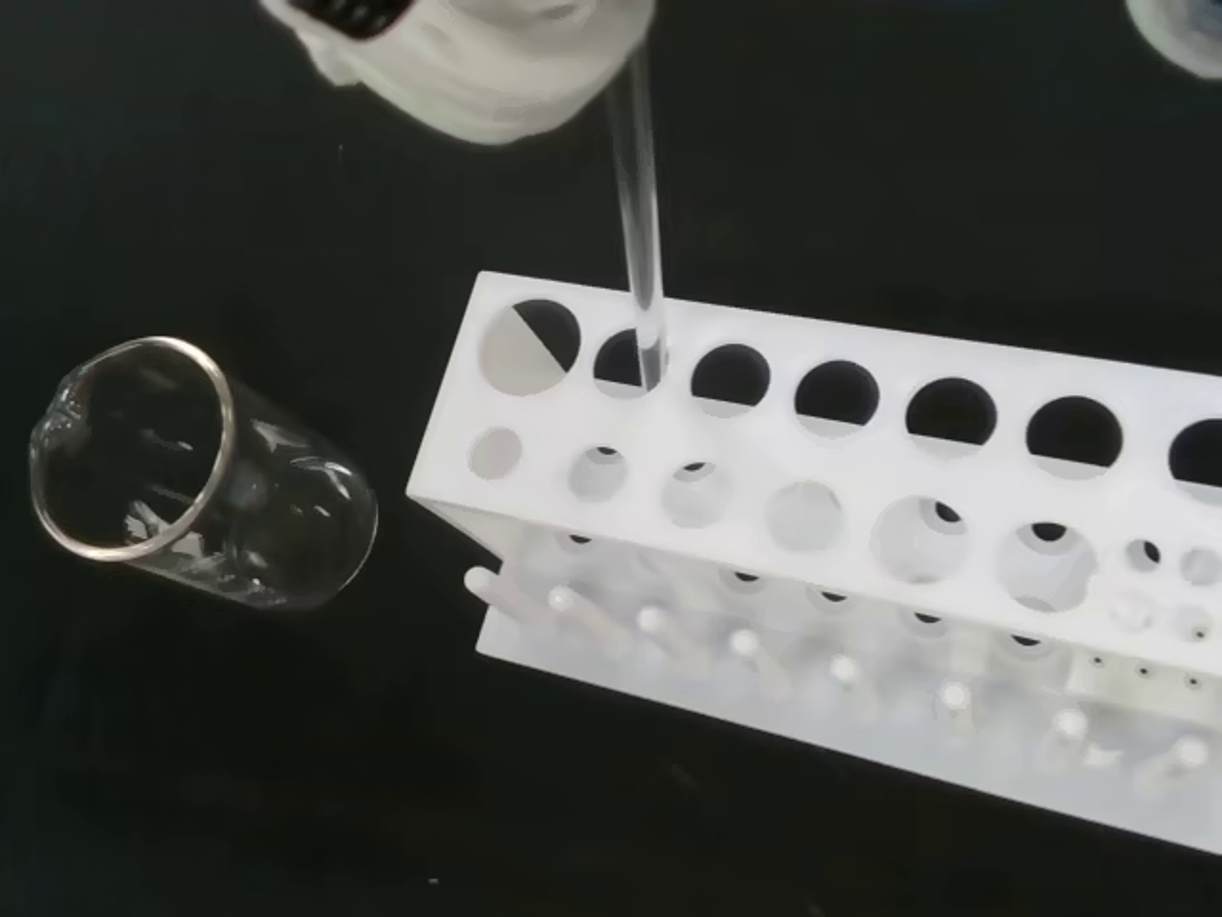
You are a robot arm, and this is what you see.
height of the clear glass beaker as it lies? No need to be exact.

10cm

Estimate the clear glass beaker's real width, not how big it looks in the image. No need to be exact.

6cm

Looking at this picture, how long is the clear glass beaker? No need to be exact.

11cm

